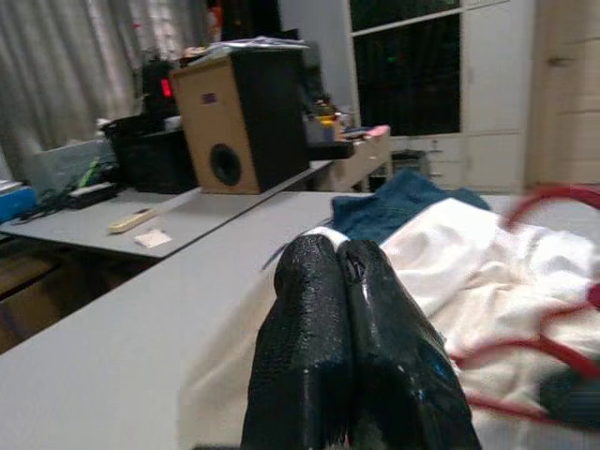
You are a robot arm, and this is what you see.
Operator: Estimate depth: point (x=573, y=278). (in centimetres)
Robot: 32.3 centimetres
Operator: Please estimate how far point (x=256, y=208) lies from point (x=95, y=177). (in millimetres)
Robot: 751 millimetres
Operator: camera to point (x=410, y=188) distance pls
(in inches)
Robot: 23.8 inches
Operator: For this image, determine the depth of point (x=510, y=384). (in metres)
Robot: 0.226 metres
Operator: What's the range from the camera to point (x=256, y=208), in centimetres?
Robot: 88.8 centimetres
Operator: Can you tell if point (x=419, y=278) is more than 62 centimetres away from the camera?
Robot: no
